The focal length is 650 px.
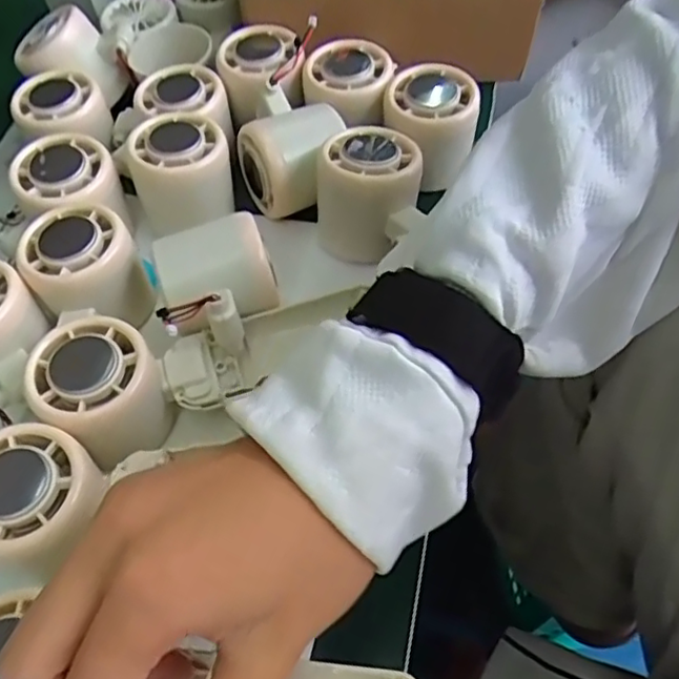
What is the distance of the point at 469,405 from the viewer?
20.7cm

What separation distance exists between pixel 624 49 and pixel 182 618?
229 millimetres

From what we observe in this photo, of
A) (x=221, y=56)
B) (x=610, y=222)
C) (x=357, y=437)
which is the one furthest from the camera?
(x=221, y=56)

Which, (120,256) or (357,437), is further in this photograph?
(120,256)

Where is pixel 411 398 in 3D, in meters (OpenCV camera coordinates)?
(0.022, 0.019, 0.202)

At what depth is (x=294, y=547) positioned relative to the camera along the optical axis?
0.605 ft

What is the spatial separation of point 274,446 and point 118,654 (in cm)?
7.1

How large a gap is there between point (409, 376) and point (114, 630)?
110 mm

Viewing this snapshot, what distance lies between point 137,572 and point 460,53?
427 millimetres

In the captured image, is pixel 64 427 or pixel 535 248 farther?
pixel 64 427

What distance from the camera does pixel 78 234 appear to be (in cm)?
32.9

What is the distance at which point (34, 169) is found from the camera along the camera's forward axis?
13.90 inches

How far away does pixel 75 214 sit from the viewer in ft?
1.116

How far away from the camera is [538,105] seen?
0.753 ft

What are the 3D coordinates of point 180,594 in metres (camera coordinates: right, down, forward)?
(-0.042, 0.067, 0.167)

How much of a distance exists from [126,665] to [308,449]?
7.7cm

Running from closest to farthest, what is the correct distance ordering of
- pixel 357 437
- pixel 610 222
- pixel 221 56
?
pixel 357 437 < pixel 610 222 < pixel 221 56

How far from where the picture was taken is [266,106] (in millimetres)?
393

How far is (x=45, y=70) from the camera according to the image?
43.0 centimetres

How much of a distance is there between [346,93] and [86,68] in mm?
178

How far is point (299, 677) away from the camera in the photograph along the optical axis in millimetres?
216

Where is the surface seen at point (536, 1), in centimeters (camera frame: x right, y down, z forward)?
(12.3, -21.1, 42.4)
